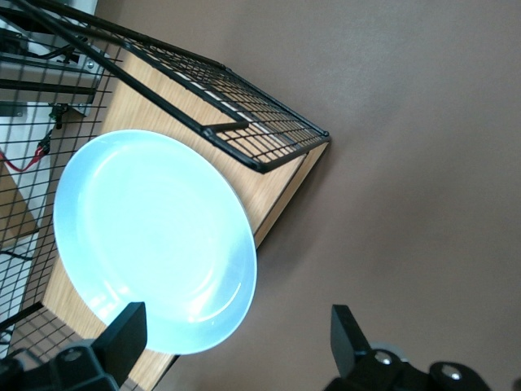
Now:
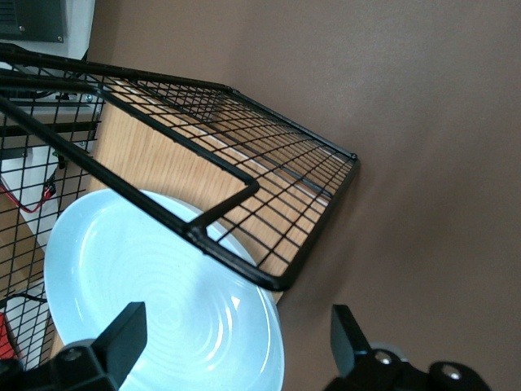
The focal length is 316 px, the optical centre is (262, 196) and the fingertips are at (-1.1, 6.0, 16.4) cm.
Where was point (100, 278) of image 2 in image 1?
[104, 212]
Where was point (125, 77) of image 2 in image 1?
[141, 41]
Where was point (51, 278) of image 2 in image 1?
[60, 209]
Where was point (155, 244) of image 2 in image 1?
[157, 182]
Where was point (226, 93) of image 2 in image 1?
[220, 70]
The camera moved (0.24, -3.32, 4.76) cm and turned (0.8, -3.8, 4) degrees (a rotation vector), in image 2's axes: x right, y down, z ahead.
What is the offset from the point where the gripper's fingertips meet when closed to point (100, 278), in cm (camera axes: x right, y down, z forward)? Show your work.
Match in image 1: (104, 212)
Lens distortion: small
Without the rotation = (104, 212) rotated by (-0.8, 3.8, -4) degrees = (131, 226)
Disparity in y = 226 − 278 = -52 px
Pixels from centre = 226 − 196 = 30 px
Depth = (focal length × move down − pixels from centre × move ahead) ÷ disparity = (316 × (-3.32) − 30 × 4.76) ÷ (-52) = (-1049.12 − 142.8) ÷ (-52) = -1191.92 ÷ (-52) = 22.9 cm
Right of the camera ≈ -11.9 cm
Down from the camera ≈ 6.0 cm
Offset = (right, down, depth) − fingertips = (-11.9, 6.0, 22.9) − (-1.1, 6.0, 16.4) = (-10.8, 0.0, 6.5) cm
If I closed now, would that point be between the fingertips? no
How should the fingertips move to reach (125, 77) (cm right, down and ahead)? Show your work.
Match in image 1: (141, 41)
Lens distortion: small
Without the rotation = (141, 41) rotated by (-0.8, 3.8, -4) degrees = (155, 58)
Disparity in x = 155 − 125 = 30 px
Pixels from centre = 155 − 262 = -107 px
Depth = (focal length × move right − pixels from centre × move ahead) ÷ disparity = (316 × 0.24 − (-107) × 4.76) ÷ 30 = (75.84 − (-509.32)) ÷ 30 = 585.16 ÷ 30 = 19.5 cm
Right of the camera = (x − centre x) × depth ÷ focal length = (125 − 262) × 19.5 ÷ 316 = -8.5 cm
Down from the camera = (y − centre y) × depth ÷ focal length = (77 − 196) × 19.5 ÷ 316 = -7.3 cm
Offset = (right, down, depth) − fingertips = (-8.5, -7.3, 19.5) − (-1.1, 6.0, 16.4) = (-7.4, -13.3, 3.1) cm
If I closed now, would that point be between the fingertips? no
